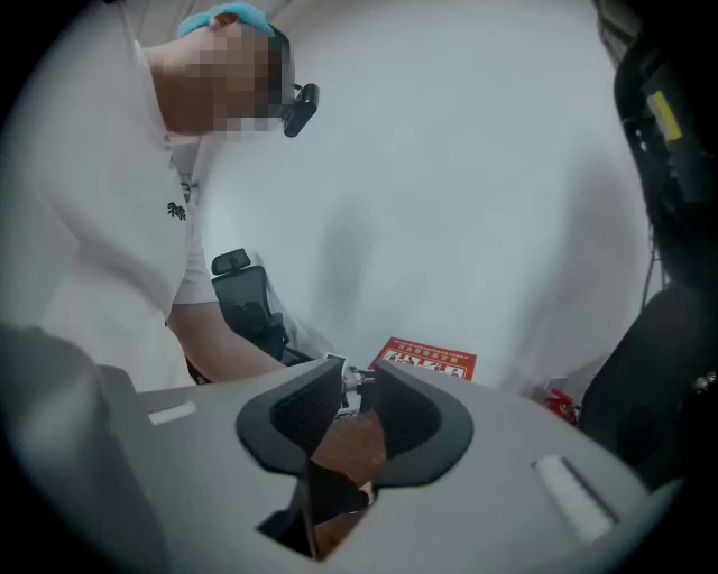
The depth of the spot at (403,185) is 517 mm.
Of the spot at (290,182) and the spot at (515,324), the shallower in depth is the spot at (515,324).
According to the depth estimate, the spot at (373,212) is 609 mm from the camera.
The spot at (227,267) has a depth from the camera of 1042 mm.
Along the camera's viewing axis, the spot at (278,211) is 861 mm out.
